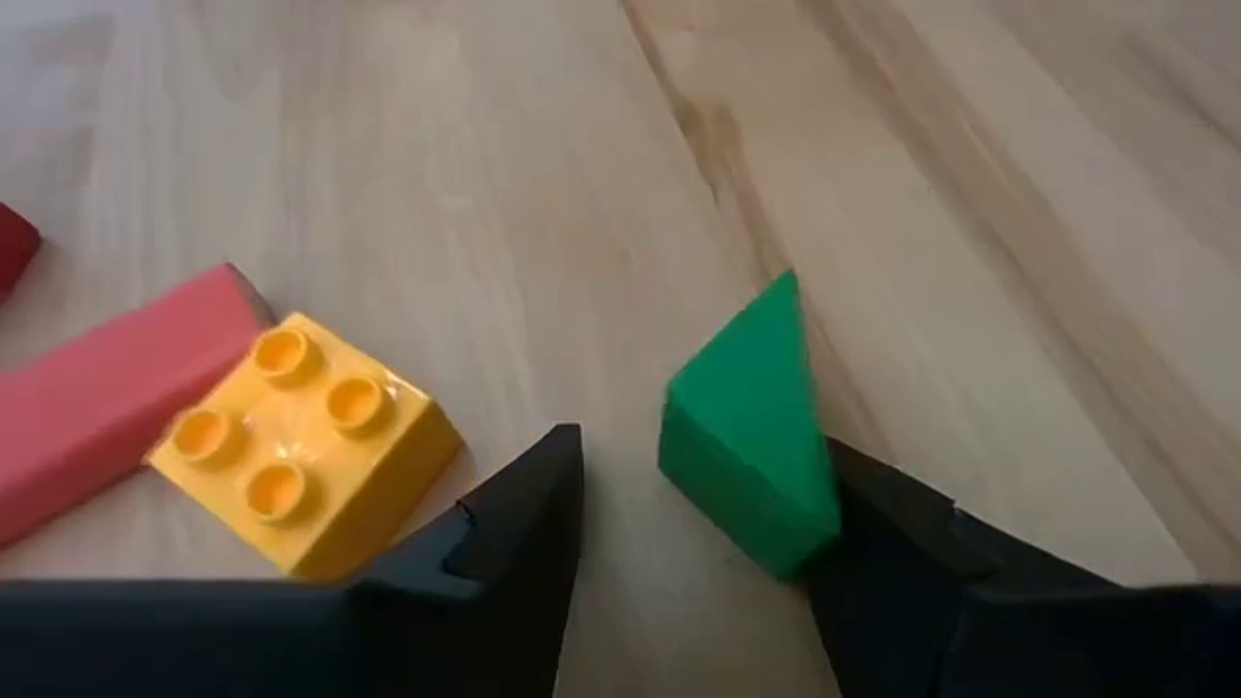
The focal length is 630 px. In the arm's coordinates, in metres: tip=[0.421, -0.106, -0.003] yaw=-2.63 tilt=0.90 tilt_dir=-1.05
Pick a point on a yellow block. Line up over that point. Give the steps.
Yellow block: at (307, 444)
Going straight down, the gripper lands at: (683, 464)
Offset right in the picture ≈ -0.059 m
Offset up in the picture ≈ -0.003 m
Picture right, in the arm's axes = (cos(yaw), sin(yaw)) = (cos(-2.63), sin(-2.63)) = (-0.872, -0.490)
Picture up, in the arm's axes = (-sin(yaw), cos(yaw)) = (0.490, -0.872)
Move = offset right × picture right + offset up × picture up = -0.059 × (-0.872, -0.490) + (-0.003) × (0.490, -0.872) = (0.050, 0.032) m
Target = tip + move = (0.421, -0.106) + (0.050, 0.032) = (0.471, -0.074) m
Length of the move = √(0.050² + 0.032²) = 0.059 m
Lined up before the move (within 0.02 m)? 0.059 ≥ 0.02, so no
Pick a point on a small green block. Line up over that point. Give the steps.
Small green block: at (751, 431)
Going straight down, the gripper lands at: (683, 464)
Offset right in the picture ≈ 0.008 m
Offset up in the picture ≈ -0.004 m
Picture right, in the arm's axes = (cos(yaw), sin(yaw)) = (cos(-2.63), sin(-2.63)) = (-0.872, -0.490)
Picture up, in the arm's axes = (-sin(yaw), cos(yaw)) = (0.490, -0.872)
Move = offset right × picture right + offset up × picture up = 0.008 × (-0.872, -0.490) + (-0.004) × (0.490, -0.872) = (-0.009, 0.000) m
Target = tip + move = (0.421, -0.106) + (-0.009, 0.000) = (0.412, -0.106) m
Length of the move = √((-0.009)² + 0.000²) = 0.009 m
Lined up before the move (within 0.02 m)? 0.009 < 0.02, so yes
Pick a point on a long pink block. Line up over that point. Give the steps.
Long pink block: at (107, 400)
Going straight down, the gripper lands at: (683, 464)
Offset right in the picture ≈ -0.097 m
Offset up in the picture ≈ 0.007 m
Picture right, in the arm's axes = (cos(yaw), sin(yaw)) = (cos(-2.63), sin(-2.63)) = (-0.872, -0.490)
Picture up, in the arm's axes = (-sin(yaw), cos(yaw)) = (0.490, -0.872)
Move = offset right × picture right + offset up × picture up = -0.097 × (-0.872, -0.490) + 0.007 × (0.490, -0.872) = (0.088, 0.041) m
Target = tip + move = (0.421, -0.106) + (0.088, 0.041) = (0.509, -0.065) m
Length of the move = √(0.088² + 0.041²) = 0.097 m
Lined up before the move (within 0.02 m)? 0.097 ≥ 0.02, so no
